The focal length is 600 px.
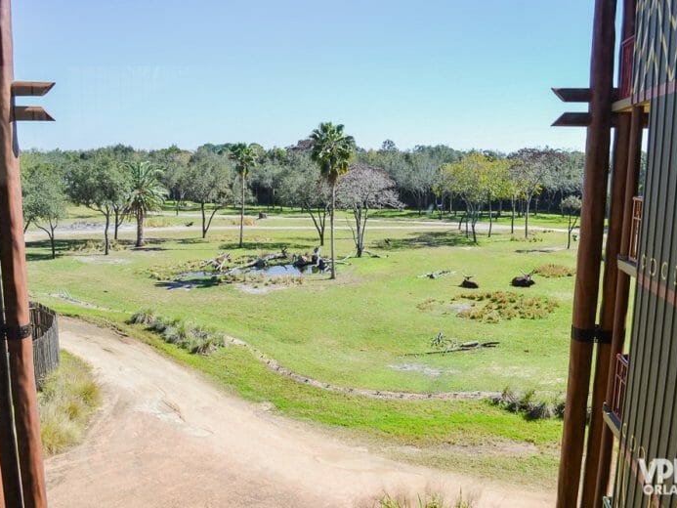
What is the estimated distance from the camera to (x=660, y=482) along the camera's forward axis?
5366 mm

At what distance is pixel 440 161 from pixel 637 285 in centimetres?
6988

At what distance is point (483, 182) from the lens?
1879 inches

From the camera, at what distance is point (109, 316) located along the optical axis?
2311cm

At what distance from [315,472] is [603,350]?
631 cm

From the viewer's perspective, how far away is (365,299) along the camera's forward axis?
27.7 metres

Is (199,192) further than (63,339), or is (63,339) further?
(199,192)

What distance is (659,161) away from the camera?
5887mm

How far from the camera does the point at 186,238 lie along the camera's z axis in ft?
158

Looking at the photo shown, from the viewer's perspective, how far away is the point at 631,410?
6539 millimetres

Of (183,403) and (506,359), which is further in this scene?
(506,359)

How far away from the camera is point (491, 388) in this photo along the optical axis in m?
16.4

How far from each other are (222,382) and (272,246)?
2699 centimetres

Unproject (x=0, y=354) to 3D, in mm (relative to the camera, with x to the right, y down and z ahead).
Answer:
(-4733, 1402, 8496)

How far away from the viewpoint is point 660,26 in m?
5.90

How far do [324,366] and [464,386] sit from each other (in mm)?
4405

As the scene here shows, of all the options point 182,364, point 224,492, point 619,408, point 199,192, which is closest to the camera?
point 619,408

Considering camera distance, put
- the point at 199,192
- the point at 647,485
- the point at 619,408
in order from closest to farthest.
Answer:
the point at 647,485 → the point at 619,408 → the point at 199,192

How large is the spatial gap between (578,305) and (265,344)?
46.6ft

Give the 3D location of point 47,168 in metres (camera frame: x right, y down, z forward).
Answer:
(-21.06, -6.19, 43.87)

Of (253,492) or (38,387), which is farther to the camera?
(38,387)

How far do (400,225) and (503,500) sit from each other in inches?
1990

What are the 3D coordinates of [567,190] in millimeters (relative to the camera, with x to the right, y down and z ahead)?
(22753, -6272, 59959)
